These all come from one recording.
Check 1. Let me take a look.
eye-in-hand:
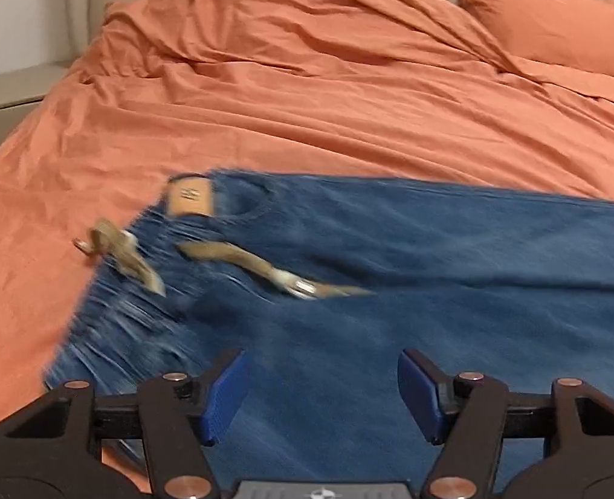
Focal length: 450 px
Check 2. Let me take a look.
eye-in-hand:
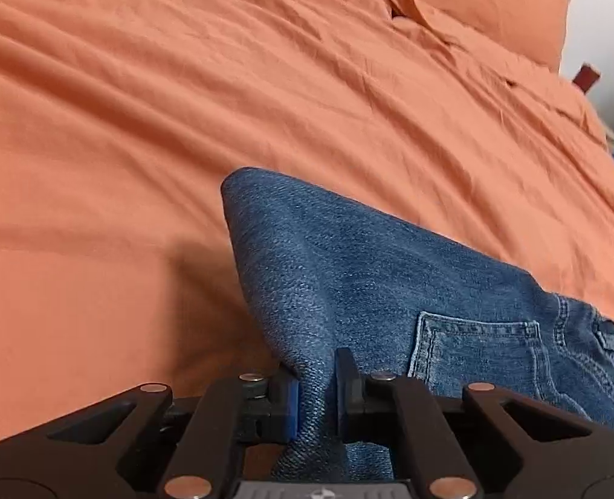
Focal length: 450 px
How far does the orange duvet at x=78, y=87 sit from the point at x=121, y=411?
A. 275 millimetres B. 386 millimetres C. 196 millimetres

A

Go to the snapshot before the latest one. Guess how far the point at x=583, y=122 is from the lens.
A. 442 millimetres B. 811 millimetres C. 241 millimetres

B

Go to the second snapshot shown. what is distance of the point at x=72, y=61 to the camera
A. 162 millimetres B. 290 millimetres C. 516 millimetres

B

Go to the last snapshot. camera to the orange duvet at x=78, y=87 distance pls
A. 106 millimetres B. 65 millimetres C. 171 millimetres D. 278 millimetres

D

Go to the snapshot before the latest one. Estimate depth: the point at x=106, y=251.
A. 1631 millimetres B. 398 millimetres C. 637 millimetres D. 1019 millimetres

B

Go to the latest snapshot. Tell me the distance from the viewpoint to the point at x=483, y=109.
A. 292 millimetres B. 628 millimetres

B

